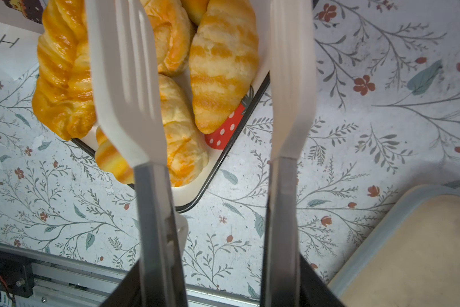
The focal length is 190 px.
required vertical gripper shift to the braided loaf at 60,64, wrist frame: 0.054 meters up
required lateral move for the braided loaf at 60,64: Left
gripper line to the striped croissant at 223,52, vertical (wrist cam): 0.071 meters up
the striped croissant at 223,52 side-to-side offset from the jaws: 0.003 meters to the right
end effector approach distance the braided loaf at 60,64: 0.175 meters
the striped croissant at 223,52 forward separation from fingertips along the tool axis: 0.118 meters
